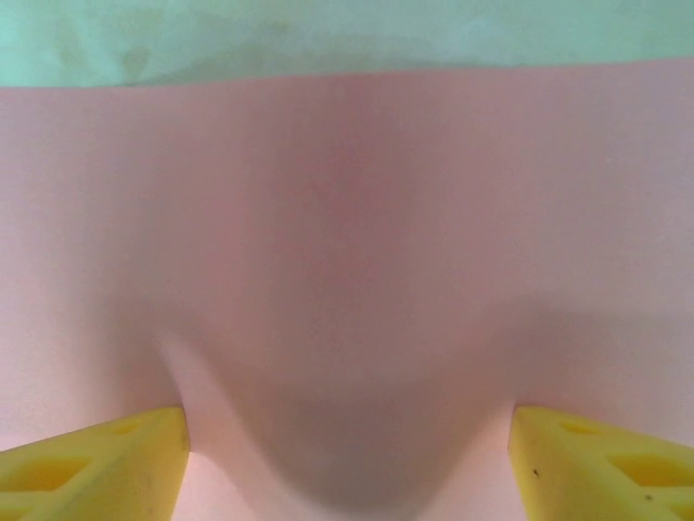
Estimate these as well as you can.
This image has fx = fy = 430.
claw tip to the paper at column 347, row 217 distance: 47 mm
